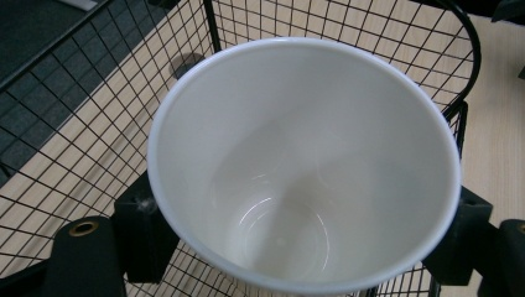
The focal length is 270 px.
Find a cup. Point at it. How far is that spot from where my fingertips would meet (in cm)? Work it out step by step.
Where the fingertips would meet: pixel (285, 166), depth ≈ 11.4 cm
Cup: pixel (303, 161), depth ≈ 10.4 cm
Forward = object depth - fingertip depth = 10.4 - 11.4 = -1.0 cm
Right of the fingertips ≈ 0.6 cm
Down from the fingertips ≈ -0.3 cm
Total distance = √(forward² + right² + down²) = √((-1.0)² + 0.6² + (-0.3)²) = 1.2 cm
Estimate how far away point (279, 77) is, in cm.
7.8
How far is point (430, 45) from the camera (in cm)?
35.6
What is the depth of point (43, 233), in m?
0.244
